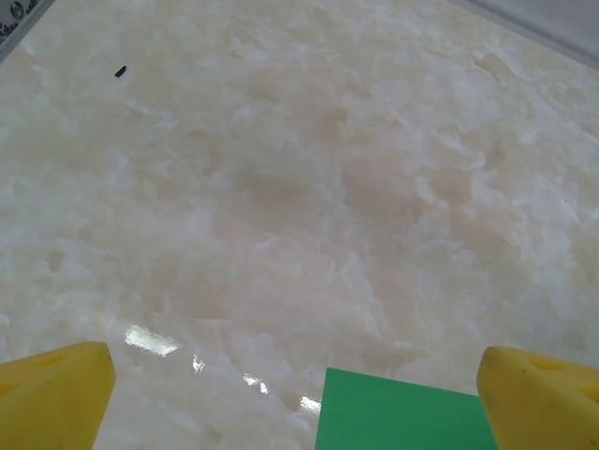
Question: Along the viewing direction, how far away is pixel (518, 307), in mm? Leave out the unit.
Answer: 279

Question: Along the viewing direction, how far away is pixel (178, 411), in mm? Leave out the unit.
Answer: 220

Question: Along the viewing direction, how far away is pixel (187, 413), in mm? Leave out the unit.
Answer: 220

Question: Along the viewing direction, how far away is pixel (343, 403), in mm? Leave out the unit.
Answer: 237

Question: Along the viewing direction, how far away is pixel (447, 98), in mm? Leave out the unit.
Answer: 330

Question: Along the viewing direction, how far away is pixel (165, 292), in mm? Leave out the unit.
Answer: 238

